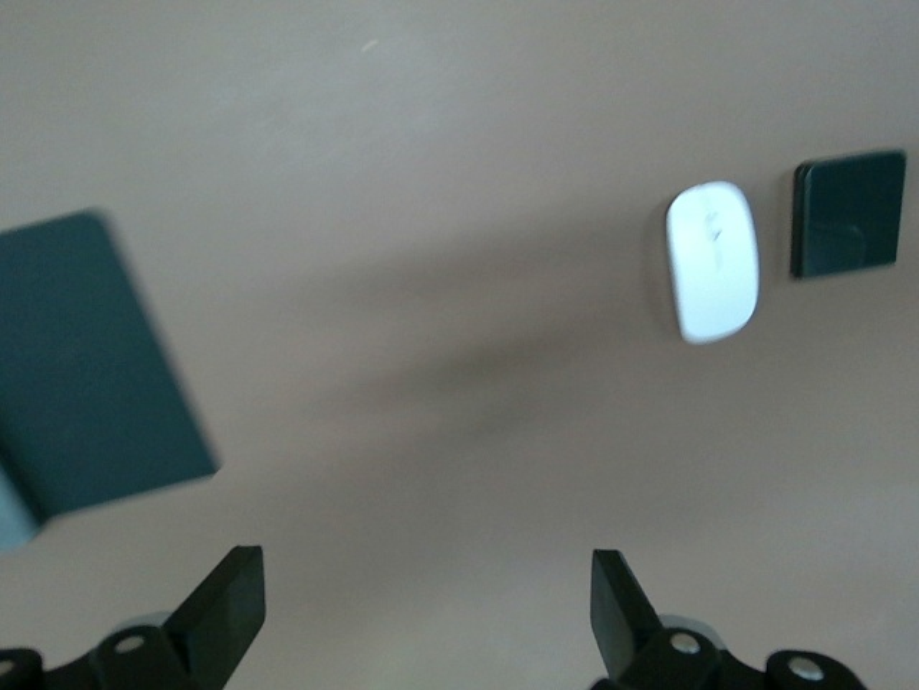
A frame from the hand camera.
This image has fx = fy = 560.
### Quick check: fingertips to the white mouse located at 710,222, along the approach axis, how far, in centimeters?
23.0 cm forward.

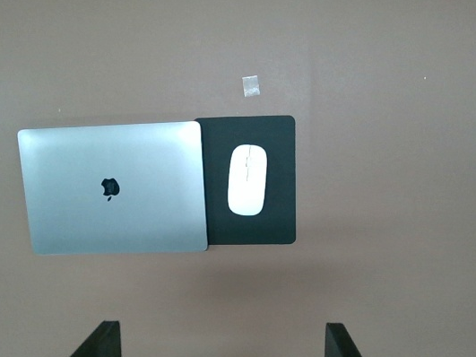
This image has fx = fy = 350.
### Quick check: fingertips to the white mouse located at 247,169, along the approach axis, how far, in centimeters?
39.4 cm forward.

